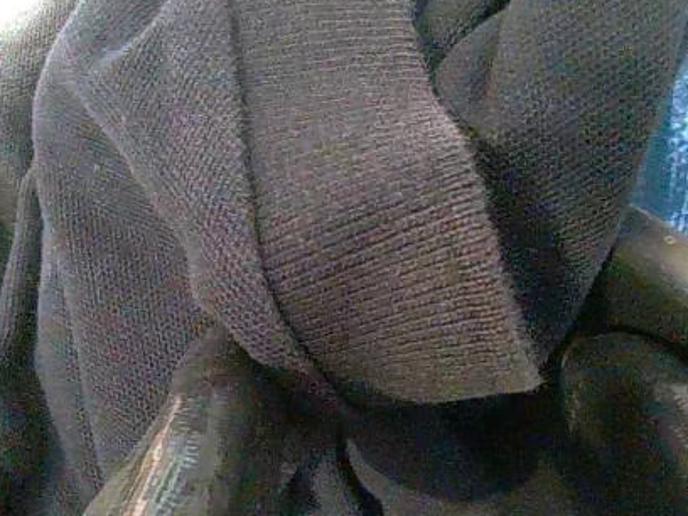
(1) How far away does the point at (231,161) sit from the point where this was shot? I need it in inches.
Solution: Depth: 3 in.
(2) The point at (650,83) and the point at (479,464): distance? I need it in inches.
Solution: About 2 in apart.
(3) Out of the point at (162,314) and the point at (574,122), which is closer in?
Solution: Closer: the point at (574,122)
